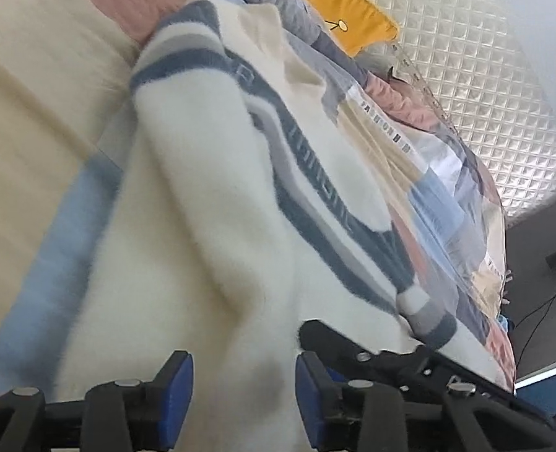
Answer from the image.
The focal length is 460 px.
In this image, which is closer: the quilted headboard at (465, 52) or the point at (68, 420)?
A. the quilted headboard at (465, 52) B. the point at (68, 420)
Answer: B.
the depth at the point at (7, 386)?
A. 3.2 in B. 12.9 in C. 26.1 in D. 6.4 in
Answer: D.
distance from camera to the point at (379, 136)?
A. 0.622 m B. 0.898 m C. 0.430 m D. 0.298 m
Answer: B.
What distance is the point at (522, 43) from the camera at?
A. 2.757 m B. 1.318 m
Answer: B.
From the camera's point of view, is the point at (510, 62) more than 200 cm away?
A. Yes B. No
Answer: B.
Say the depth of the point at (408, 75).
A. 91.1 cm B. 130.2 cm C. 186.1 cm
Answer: B.
